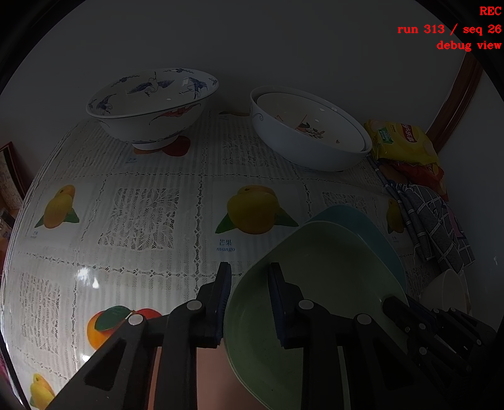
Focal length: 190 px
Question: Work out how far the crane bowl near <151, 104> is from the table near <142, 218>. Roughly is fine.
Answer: Roughly 21cm

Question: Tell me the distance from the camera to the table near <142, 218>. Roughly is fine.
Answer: Roughly 18cm

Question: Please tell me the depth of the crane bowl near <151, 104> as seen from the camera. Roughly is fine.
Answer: Roughly 25cm

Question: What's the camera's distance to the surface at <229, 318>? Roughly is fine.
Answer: Roughly 10cm

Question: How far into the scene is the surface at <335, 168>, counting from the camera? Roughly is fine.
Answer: Roughly 24cm

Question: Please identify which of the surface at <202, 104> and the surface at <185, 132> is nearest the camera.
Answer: The surface at <202, 104>

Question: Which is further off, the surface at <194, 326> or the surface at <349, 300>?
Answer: The surface at <349, 300>

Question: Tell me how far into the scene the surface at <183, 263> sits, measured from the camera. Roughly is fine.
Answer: Roughly 16cm

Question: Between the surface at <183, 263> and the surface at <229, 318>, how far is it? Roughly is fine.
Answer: Roughly 8cm

